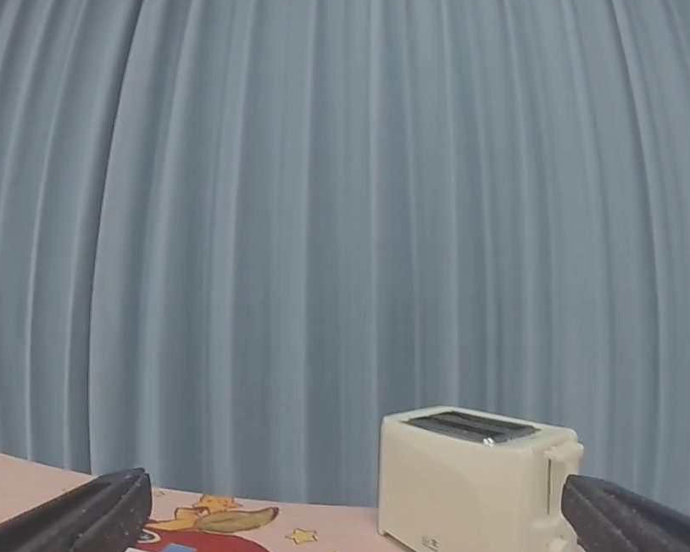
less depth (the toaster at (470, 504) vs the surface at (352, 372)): The toaster at (470, 504)
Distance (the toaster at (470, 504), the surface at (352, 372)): 72 cm
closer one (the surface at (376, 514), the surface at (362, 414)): The surface at (376, 514)
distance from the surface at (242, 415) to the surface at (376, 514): 63 cm
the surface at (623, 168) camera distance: 108 cm
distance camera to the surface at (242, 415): 114 cm
